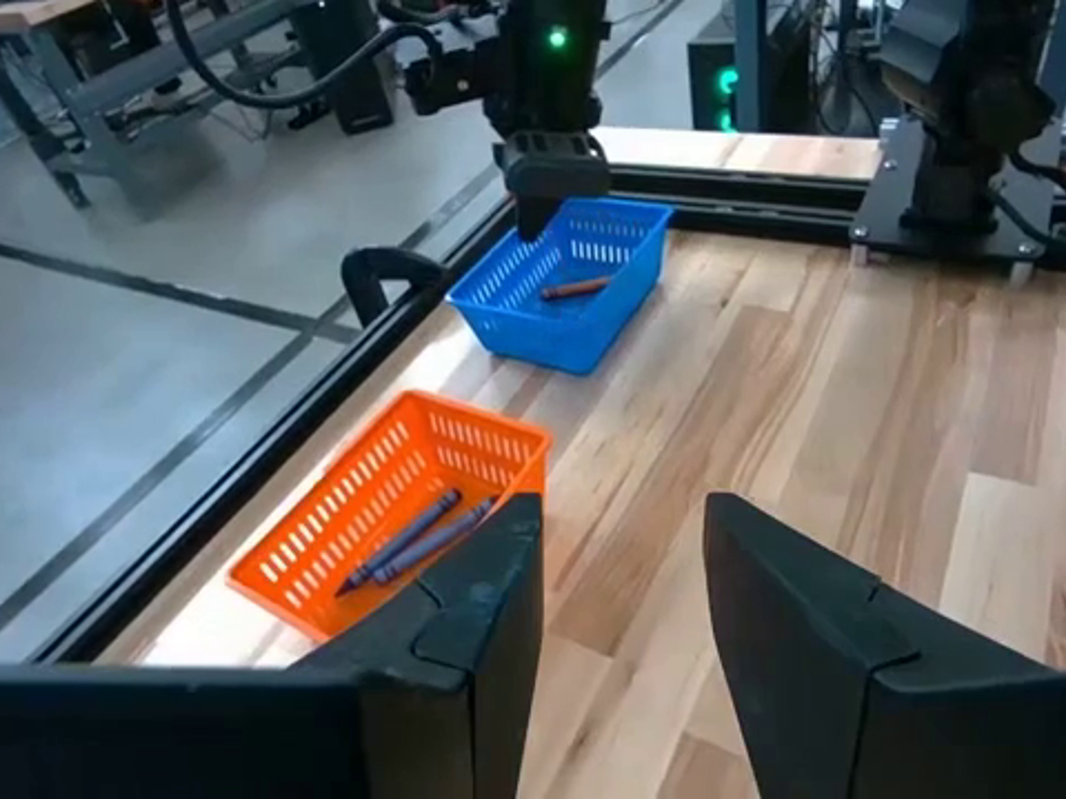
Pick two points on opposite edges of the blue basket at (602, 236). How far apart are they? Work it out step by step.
Actual span: about 16.4 cm
Opposite edges: (497, 354), (646, 205)
Span in pixels = sqrt((646 - 497)^2 + (354 - 205)^2) = 211 px
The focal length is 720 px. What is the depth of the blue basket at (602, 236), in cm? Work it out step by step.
Distance from the camera = focal length * actual span / span in pixels = 720 * 16.4 / 211 = 56.0 cm
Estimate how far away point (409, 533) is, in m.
0.423
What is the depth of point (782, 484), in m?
0.410
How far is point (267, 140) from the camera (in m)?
3.664
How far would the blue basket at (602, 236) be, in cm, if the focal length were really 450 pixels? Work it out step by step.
Distance from the camera = focal length * actual span / span in pixels = 450 * 16.4 / 211 = 35.0 cm
